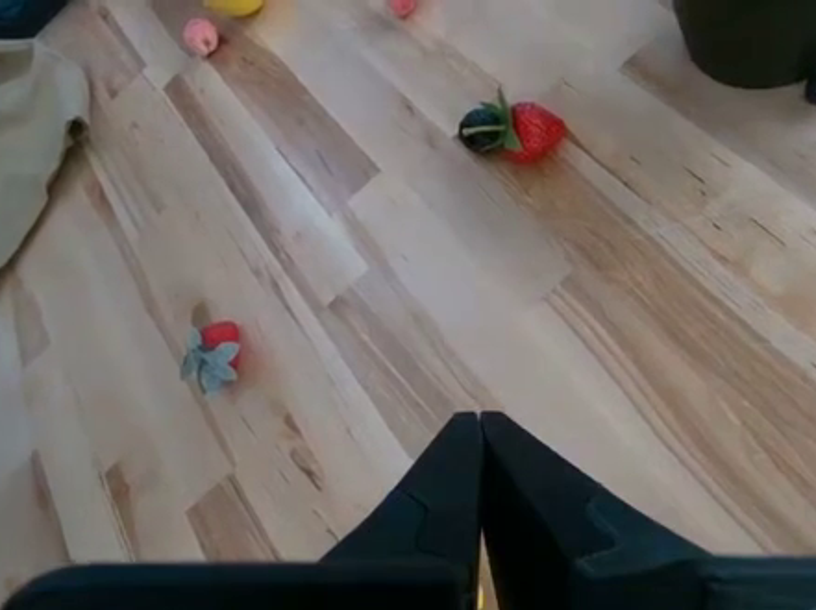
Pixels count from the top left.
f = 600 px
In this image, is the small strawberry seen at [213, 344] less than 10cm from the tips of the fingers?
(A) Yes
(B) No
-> (B) No
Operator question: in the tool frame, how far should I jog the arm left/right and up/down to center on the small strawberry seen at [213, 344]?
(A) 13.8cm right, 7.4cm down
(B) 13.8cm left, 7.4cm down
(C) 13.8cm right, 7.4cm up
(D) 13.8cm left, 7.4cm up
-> (B) 13.8cm left, 7.4cm down
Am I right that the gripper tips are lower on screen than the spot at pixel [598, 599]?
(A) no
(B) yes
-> (A) no
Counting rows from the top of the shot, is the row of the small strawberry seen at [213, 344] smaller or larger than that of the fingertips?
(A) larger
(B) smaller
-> (B) smaller
